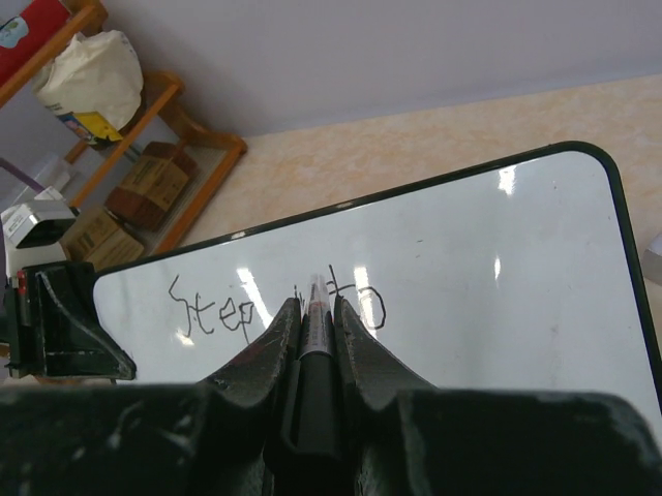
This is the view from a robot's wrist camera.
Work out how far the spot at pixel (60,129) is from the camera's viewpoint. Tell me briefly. The spot at pixel (60,129) has a depth from the camera of 73.0 cm.
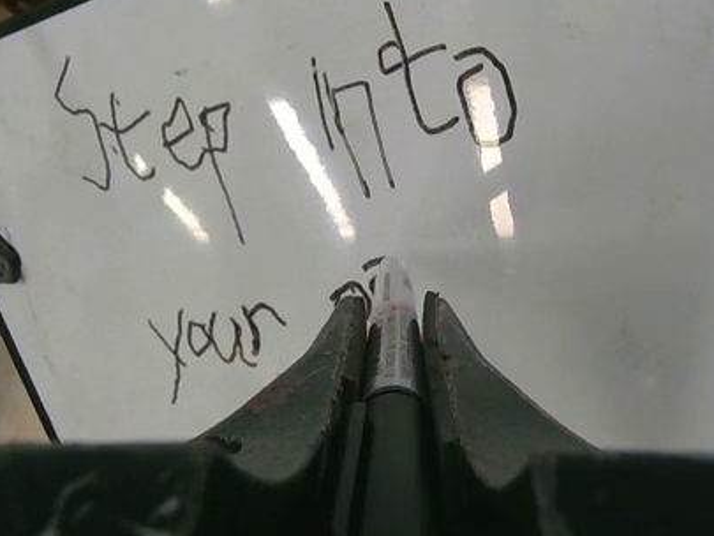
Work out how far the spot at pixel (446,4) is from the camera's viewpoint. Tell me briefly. The spot at pixel (446,4) has a depth from the camera of 20.0 cm.
